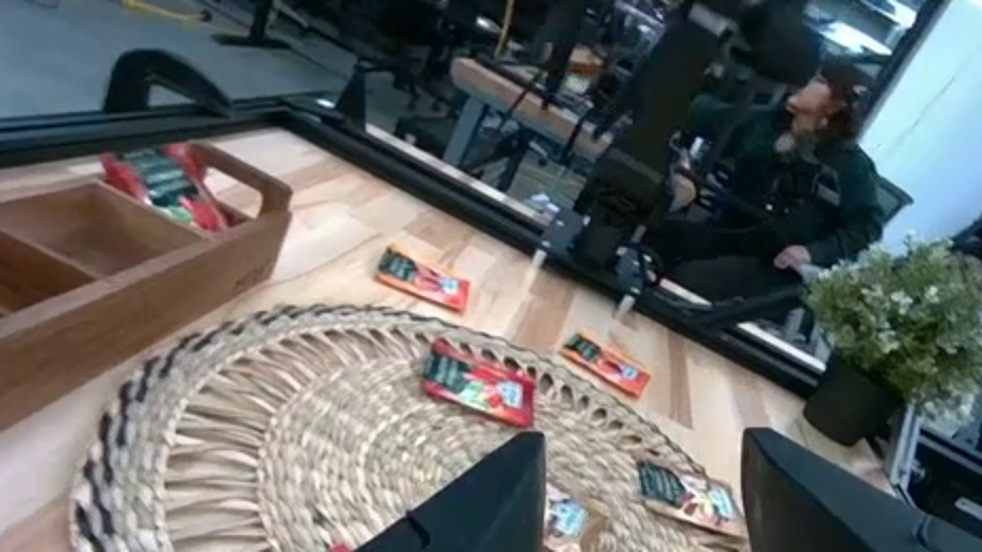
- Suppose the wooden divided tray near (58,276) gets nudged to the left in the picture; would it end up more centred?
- no
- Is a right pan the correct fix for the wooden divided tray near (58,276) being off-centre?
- no
